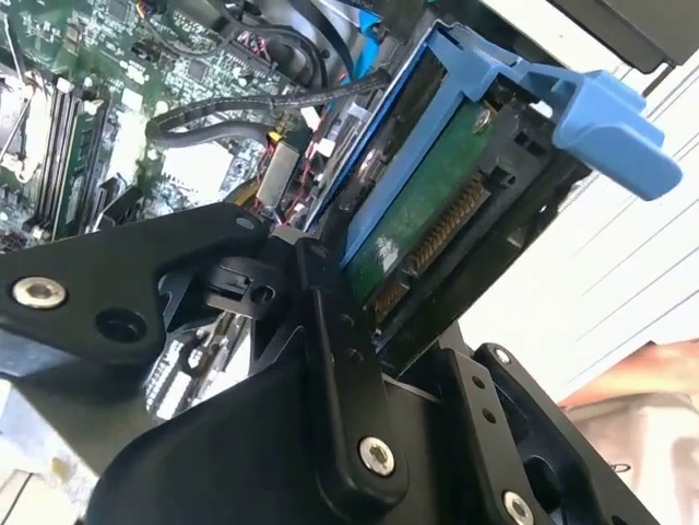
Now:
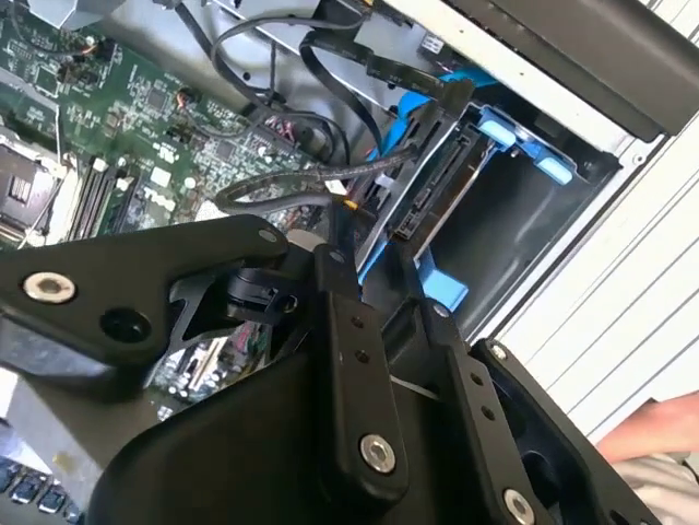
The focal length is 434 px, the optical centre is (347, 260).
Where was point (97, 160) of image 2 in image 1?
[61, 79]
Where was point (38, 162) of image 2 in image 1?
[2, 80]
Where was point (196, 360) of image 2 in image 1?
hidden
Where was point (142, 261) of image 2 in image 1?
on the gripper
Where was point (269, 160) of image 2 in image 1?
[244, 82]
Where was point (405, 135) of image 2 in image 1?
[377, 57]
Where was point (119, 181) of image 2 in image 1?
[86, 103]
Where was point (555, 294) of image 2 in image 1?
[554, 236]
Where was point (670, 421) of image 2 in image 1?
[668, 363]
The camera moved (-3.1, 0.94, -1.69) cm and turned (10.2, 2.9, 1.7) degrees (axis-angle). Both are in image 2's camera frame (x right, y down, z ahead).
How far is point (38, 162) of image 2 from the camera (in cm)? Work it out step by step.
In image 1: (2, 80)
Lens distortion: small
With the camera's turn undone = (2, 80) rotated by (-10.2, -2.9, -1.7) degrees = (-19, 170)
Shift in x = -19 - 38 = -57 px
Pixels from centre = -19 - 347 = -366 px
Depth = (focal length · move right - pixels from centre · move ahead) / shift = (434 · (-3.1) - (-366) · (-1.69)) / (-57) = (-1345.4 - 618.54) / (-57) = -1963.94 / (-57) = 34.5 cm
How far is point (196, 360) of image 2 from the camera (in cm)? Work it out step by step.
In image 1: hidden, so can't triangulate
Depth by eye ≈ 40.5 cm
